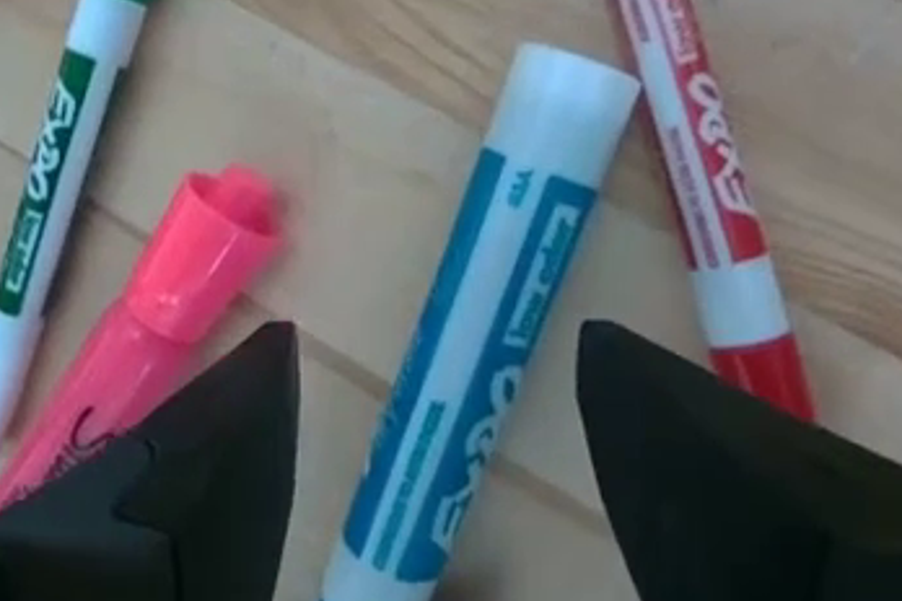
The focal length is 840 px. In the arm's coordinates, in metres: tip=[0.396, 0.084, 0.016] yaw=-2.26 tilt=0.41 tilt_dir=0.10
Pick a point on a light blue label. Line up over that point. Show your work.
Light blue label: pixel (509, 239)
Spot straight below the gripper: (453, 326)
Offset right in the picture ≈ 0.008 m
Offset up in the picture ≈ 0.013 m
Picture right, in the arm's axes = (cos(yaw), sin(yaw)) = (cos(-2.26), sin(-2.26)) = (-0.636, -0.772)
Picture up, in the arm's axes = (-sin(yaw), cos(yaw)) = (0.772, -0.636)
Move = offset right · picture right + offset up · picture up = 0.008 · (-0.636, -0.772) + 0.013 · (0.772, -0.636) = (0.005, -0.014) m
Goal = tip + move = (0.396, 0.084) + (0.005, -0.014) = (0.401, 0.070) m
Distance to move = √(0.005² + (-0.014)²) = 0.015 m
Lined up before moving (within 0.02 m)? 0.015 < 0.02, so yes
